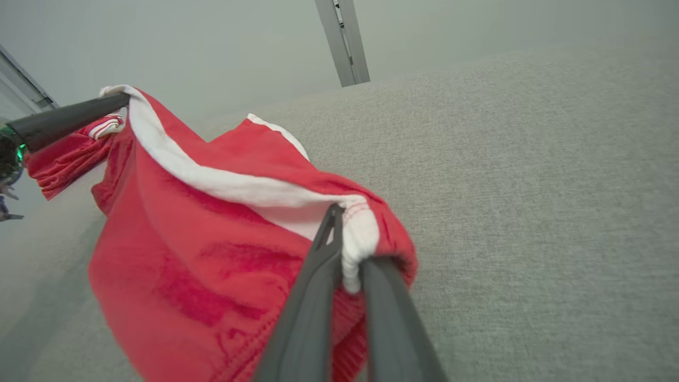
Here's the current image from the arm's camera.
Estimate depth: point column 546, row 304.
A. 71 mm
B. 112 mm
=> B
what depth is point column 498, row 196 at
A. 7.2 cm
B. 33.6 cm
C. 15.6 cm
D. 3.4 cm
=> C
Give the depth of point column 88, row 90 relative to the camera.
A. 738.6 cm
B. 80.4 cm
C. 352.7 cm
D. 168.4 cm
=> B
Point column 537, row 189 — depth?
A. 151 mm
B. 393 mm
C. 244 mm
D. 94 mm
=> A
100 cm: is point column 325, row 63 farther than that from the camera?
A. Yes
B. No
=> B
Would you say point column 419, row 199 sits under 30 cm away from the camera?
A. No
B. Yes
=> B
